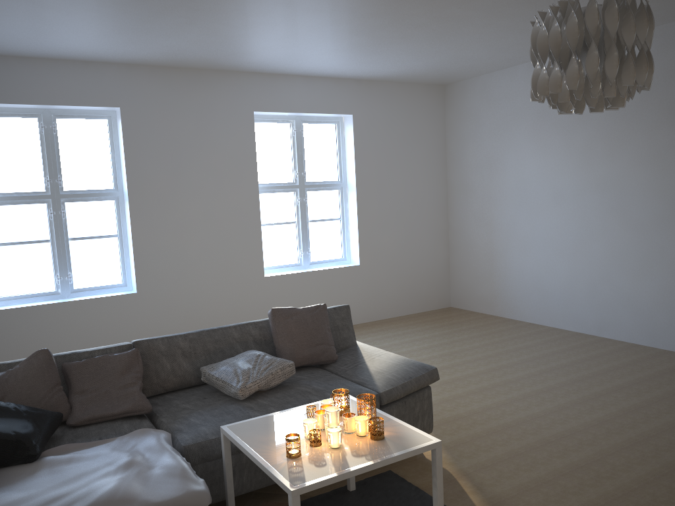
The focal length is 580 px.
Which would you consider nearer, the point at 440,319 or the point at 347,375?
the point at 347,375

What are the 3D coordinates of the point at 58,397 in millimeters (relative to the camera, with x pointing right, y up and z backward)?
(-1400, -681, -2937)

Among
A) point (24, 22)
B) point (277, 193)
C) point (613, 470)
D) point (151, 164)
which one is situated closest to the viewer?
point (613, 470)

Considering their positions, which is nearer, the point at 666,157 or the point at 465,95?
the point at 666,157

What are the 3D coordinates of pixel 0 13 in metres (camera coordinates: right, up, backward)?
(-2.18, 1.61, -3.79)

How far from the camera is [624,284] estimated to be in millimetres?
5445

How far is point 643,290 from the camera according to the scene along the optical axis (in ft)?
17.4

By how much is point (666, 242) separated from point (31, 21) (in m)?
5.27

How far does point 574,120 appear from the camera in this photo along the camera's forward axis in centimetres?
573

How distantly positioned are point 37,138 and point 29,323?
5.38 ft

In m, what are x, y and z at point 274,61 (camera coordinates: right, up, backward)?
(-0.59, 1.89, -5.51)

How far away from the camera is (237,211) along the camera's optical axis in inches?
235

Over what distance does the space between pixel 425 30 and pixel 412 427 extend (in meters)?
3.42

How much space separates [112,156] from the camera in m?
5.53

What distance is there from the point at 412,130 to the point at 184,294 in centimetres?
333

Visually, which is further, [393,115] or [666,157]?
[393,115]

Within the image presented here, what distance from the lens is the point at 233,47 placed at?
16.1 ft

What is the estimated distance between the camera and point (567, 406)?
3.97 m

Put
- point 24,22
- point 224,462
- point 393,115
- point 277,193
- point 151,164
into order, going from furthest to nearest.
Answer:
point 393,115
point 277,193
point 151,164
point 24,22
point 224,462

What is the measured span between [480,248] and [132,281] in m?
3.95

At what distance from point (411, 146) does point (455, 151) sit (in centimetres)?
58

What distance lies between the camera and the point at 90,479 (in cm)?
228

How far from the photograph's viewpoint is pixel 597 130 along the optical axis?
217 inches
